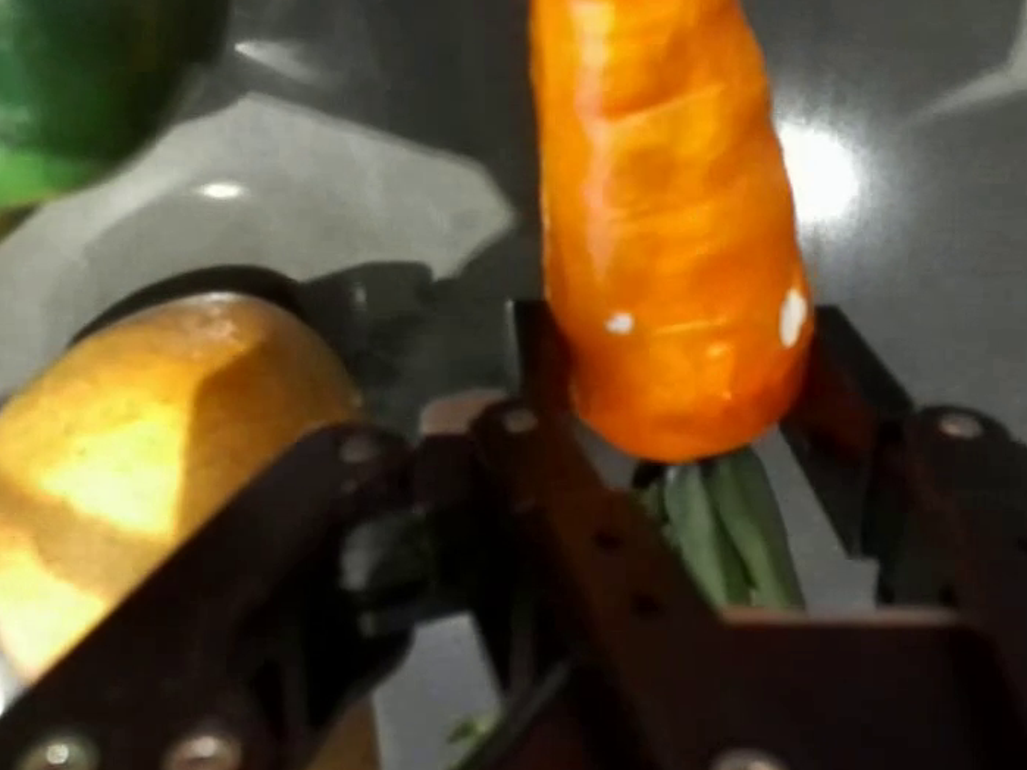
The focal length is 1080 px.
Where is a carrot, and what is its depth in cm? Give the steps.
Location: (669, 135)
Endpoints: (536, 106), (764, 68)
Apparent size = sqrt((764 - 536)^2 + (106 - 68)^2) = 231 px
Physical size ≈ 3.1 cm
Distance = focal length * physical size / apparent size = 1080 * 3.1 / 231 = 14.5 cm
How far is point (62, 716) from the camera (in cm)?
8.2
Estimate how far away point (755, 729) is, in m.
0.073
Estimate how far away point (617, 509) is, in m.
0.102
